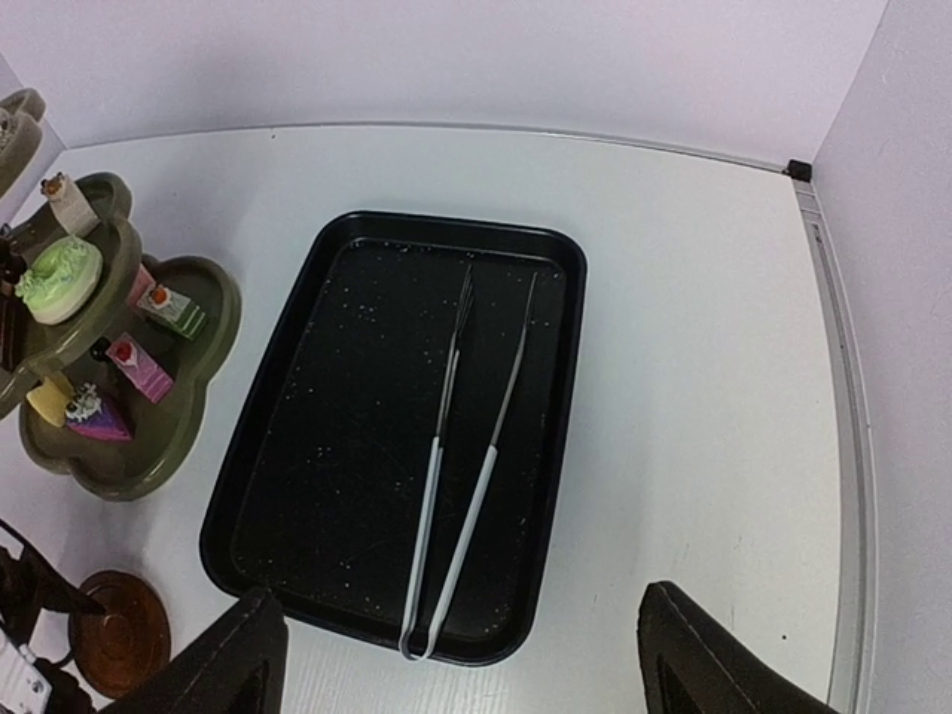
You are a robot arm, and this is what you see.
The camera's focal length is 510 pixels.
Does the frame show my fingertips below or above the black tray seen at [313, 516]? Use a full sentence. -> In the frame, the fingertips are below the black tray seen at [313, 516].
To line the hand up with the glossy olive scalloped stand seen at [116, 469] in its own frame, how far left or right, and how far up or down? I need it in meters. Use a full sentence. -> The in-plane displacement from the gripper axis to the glossy olive scalloped stand seen at [116, 469] amounts to 0.30 m to the left and 0.16 m down.
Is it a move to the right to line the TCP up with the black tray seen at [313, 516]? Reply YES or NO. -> NO
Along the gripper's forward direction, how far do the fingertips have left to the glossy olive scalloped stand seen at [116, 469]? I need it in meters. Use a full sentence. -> Only counting the approach direction, the glossy olive scalloped stand seen at [116, 469] is forward of the fingertip plane by 0.23 m.
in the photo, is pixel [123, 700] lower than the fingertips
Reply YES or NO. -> YES.
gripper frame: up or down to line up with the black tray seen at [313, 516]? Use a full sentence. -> To aim directly at the black tray seen at [313, 516], the end effector must shift, in its own frame, down.
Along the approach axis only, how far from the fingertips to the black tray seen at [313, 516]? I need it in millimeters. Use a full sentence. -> For the fingertips to be even with the black tray seen at [313, 516], the arm must advance 203 mm.
